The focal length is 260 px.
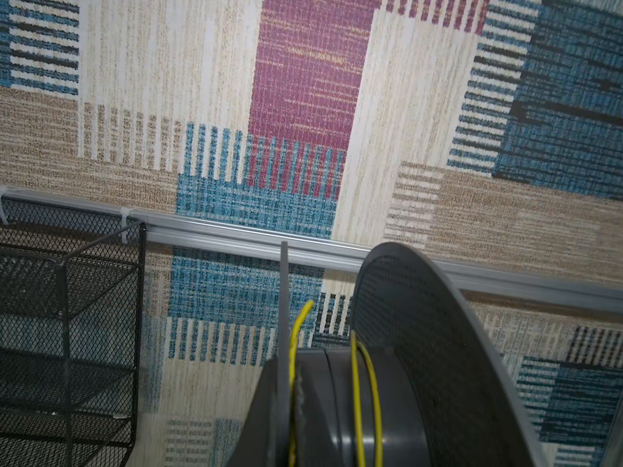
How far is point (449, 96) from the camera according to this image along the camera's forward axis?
14.03 inches

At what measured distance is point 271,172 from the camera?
1.116ft

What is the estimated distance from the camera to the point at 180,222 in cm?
28.8

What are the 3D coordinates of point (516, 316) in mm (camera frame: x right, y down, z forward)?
(326, 123, 455)

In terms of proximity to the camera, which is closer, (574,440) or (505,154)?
(505,154)

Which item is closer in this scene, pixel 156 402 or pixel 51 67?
pixel 51 67

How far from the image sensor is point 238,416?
40.1 cm

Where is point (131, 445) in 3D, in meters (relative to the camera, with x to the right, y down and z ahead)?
(-0.245, 0.269, 0.341)

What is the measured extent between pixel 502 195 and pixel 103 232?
52.6 cm

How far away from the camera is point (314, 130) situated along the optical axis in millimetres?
337

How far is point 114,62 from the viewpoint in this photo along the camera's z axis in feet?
0.923

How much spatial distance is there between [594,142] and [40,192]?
73.3 centimetres

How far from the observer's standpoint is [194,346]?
0.373m

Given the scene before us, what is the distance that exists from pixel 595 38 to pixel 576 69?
0.040 m

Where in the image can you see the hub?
(364, 396)

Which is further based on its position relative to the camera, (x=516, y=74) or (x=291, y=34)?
(x=516, y=74)

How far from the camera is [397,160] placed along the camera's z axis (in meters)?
0.364

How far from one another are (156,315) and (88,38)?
332mm
